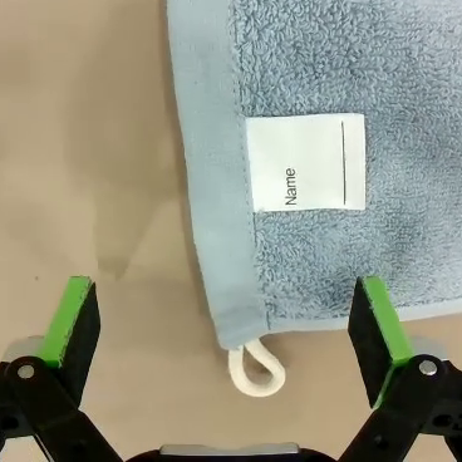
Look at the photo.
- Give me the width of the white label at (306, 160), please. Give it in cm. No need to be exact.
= 3
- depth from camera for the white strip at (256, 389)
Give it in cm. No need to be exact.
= 17
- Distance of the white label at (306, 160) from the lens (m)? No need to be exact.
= 0.13
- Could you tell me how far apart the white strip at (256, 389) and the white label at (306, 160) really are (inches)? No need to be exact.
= 4
